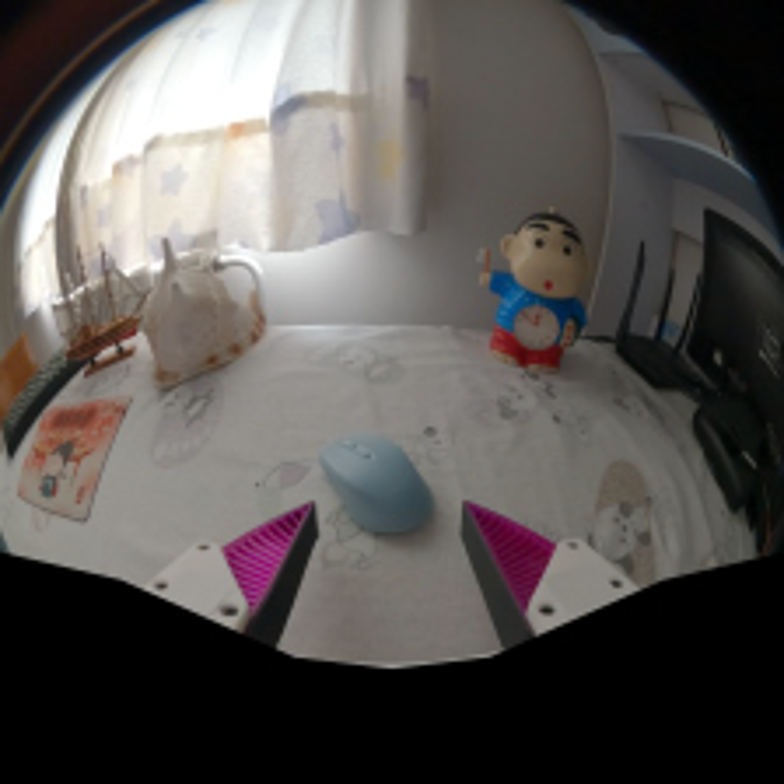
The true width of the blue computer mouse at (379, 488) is 5.4 cm.
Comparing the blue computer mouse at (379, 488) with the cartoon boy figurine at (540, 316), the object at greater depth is the cartoon boy figurine.
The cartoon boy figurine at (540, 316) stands 19.9 cm high.
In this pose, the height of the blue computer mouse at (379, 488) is 3.5 cm.
